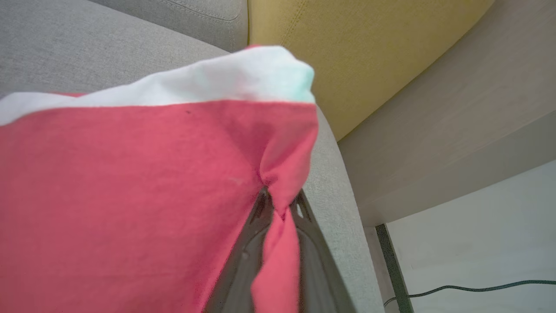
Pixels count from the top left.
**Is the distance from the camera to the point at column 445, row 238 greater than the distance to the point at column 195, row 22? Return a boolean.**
True

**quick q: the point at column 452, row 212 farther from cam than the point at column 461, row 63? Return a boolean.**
True

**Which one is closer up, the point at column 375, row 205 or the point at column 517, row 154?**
The point at column 517, row 154.

